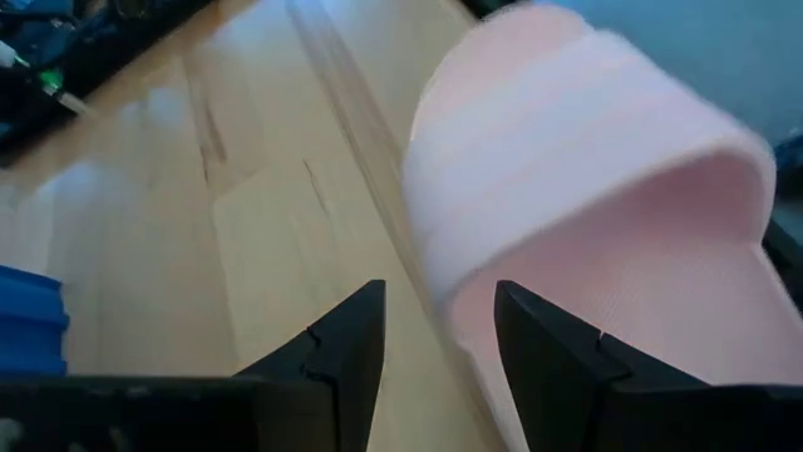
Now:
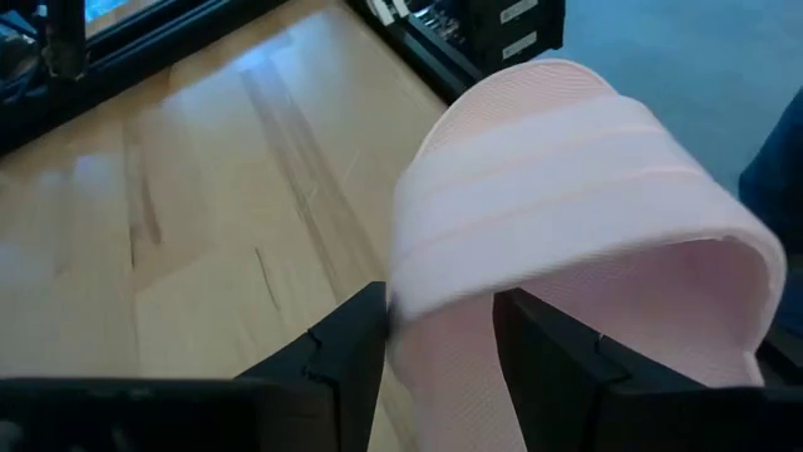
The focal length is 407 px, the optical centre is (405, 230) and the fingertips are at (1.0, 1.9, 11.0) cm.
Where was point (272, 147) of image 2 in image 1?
[316, 72]
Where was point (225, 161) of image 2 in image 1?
[274, 86]
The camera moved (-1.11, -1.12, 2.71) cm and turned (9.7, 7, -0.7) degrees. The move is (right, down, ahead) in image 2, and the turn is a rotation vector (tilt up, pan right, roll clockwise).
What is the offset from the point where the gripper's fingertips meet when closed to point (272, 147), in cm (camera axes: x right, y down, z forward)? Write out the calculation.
Match in image 1: (316, 72)
Lens distortion: small
With the camera's turn undone = (316, 72) rotated by (-9.7, -7, 0.7) degrees = (270, 142)
Shift in y = 142 - 147 = -5 px, too small to triangulate
Depth by eye ≈ 28.9 cm
Right of the camera = (x - centre x) * depth / focal length = (272 - 405) * 28.9 / 407 = -9.4 cm
Down from the camera = (y - centre y) * depth / focal length = (147 - 230) * 28.9 / 407 = -5.9 cm
Offset = (right, down, depth) - fingertips = (-9.4, -5.9, 28.9) - (1.0, 1.9, 11.0) = (-10.4, -7.8, 17.9) cm
Between the fingers? no
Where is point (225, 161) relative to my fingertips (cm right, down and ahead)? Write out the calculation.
Match in image 1: (274, 86)
Lens distortion: small
With the camera's turn undone = (274, 86) rotated by (-9.7, -7, 0.7) degrees = (225, 153)
Shift in y = 153 - 161 = -8 px, too small to triangulate
Depth by eye ≈ 29.3 cm
Right of the camera = (x - centre x) * depth / focal length = (225 - 405) * 29.3 / 407 = -13.0 cm
Down from the camera = (y - centre y) * depth / focal length = (161 - 230) * 29.3 / 407 = -5.0 cm
Offset = (right, down, depth) - fingertips = (-13.0, -5.0, 29.3) - (1.0, 1.9, 11.0) = (-14.0, -6.9, 18.3) cm
Between the fingers? no
